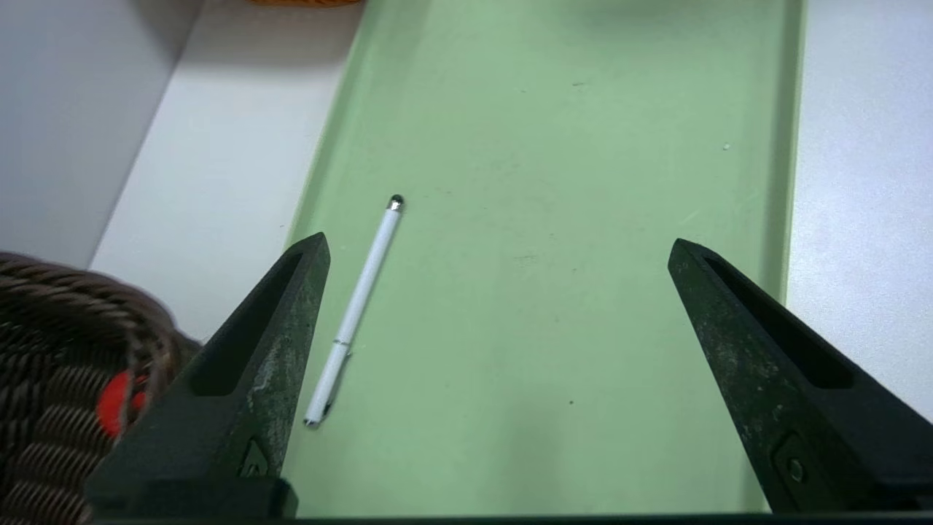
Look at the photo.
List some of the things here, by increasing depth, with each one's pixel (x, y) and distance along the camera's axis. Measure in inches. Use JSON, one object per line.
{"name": "green tray", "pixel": [525, 343], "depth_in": 9.7}
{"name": "brown wicker basket", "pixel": [65, 332], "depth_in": 11.7}

